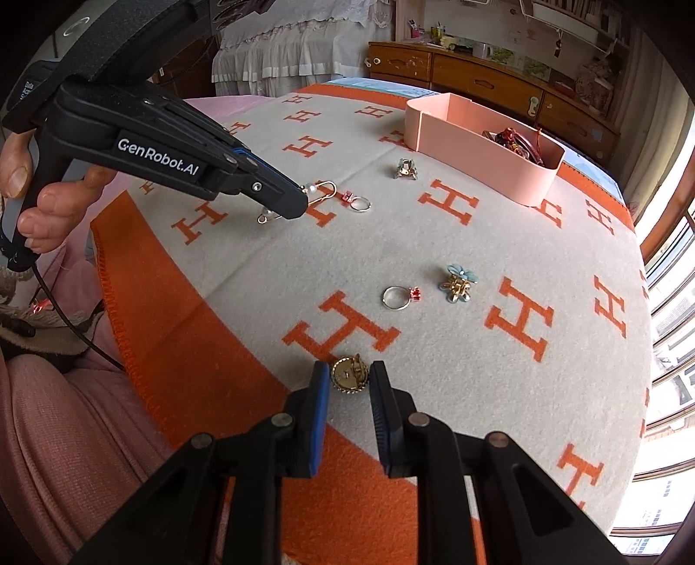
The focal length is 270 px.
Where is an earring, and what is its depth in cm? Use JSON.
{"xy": [319, 190], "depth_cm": 21.5}
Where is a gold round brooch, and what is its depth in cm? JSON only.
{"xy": [347, 376], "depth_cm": 12.8}
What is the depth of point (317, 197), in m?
0.209
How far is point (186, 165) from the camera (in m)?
0.069
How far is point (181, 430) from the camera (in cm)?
11.6
